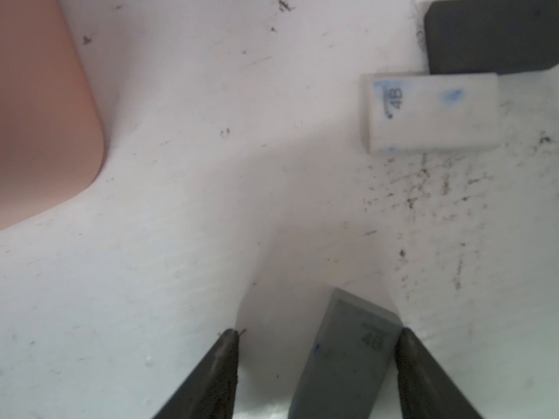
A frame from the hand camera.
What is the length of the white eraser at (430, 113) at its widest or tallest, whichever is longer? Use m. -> 0.045 meters
